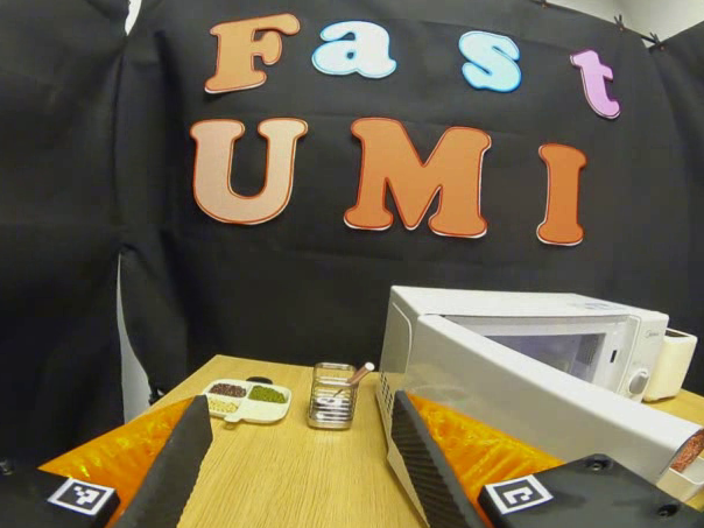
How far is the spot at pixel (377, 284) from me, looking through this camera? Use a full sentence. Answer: The camera sees the spot at pixel (377, 284) at a depth of 0.941 metres.
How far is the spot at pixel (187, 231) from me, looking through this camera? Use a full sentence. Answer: The camera sees the spot at pixel (187, 231) at a depth of 0.928 metres.
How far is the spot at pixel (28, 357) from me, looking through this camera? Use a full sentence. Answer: The camera sees the spot at pixel (28, 357) at a depth of 0.562 metres.
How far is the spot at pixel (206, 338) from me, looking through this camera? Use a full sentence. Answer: The camera sees the spot at pixel (206, 338) at a depth of 0.991 metres.
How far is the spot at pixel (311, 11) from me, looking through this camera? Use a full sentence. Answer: The camera sees the spot at pixel (311, 11) at a depth of 0.879 metres.
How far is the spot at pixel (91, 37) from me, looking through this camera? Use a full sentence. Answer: The camera sees the spot at pixel (91, 37) at a depth of 0.647 metres.
